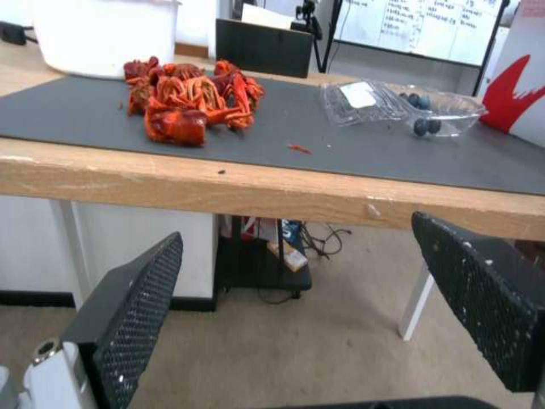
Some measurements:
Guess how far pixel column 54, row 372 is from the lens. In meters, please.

approx. 0.061 m

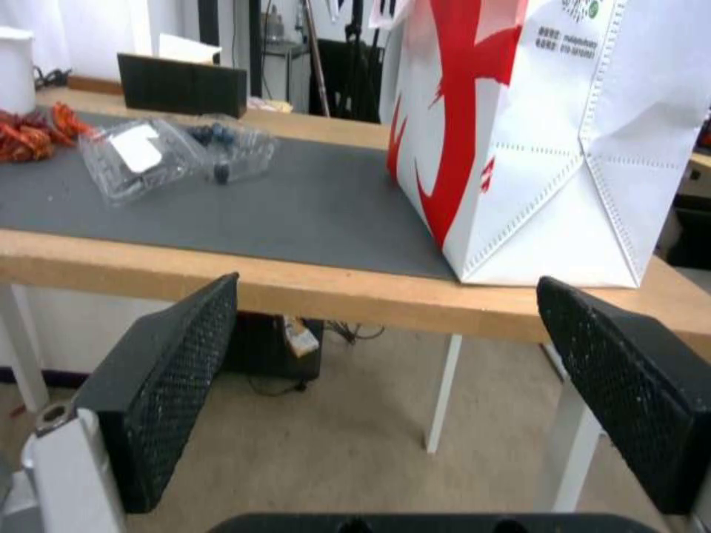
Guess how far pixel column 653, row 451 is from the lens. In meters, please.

approx. 0.074 m

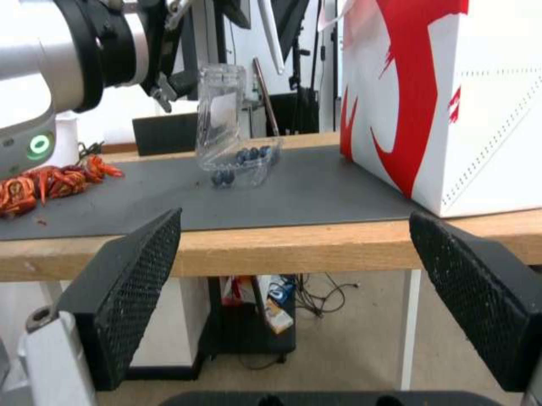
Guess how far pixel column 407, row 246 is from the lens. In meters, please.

approx. 0.225 m

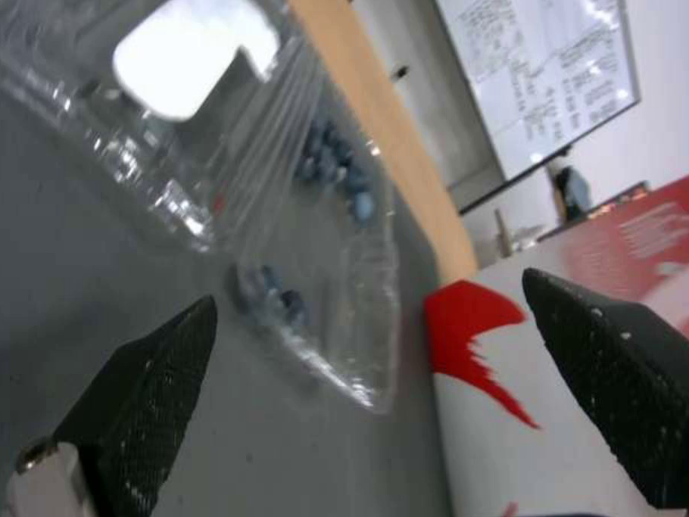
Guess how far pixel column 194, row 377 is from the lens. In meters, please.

approx. 0.104 m

